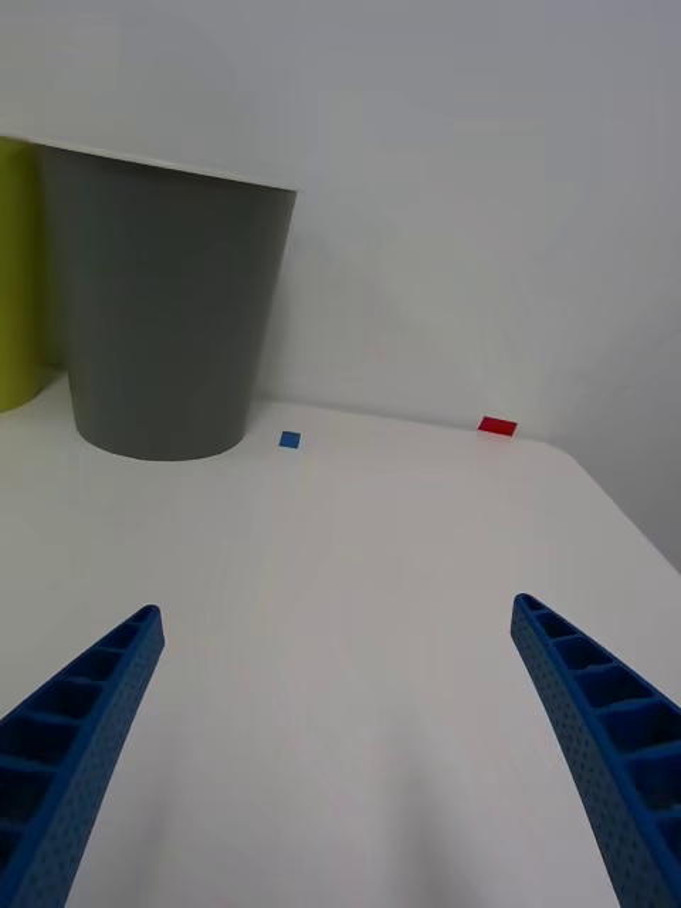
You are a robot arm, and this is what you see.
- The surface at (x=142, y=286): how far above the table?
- 15 cm
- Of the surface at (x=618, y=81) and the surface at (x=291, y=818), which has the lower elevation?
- the surface at (x=291, y=818)
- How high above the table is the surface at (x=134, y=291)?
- 14 cm
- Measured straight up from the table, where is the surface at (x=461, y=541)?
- 0 cm
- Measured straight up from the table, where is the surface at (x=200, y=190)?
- 22 cm
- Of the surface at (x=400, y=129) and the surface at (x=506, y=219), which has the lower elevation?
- the surface at (x=506, y=219)
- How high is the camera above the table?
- 23 cm
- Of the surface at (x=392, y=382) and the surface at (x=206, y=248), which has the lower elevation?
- the surface at (x=392, y=382)
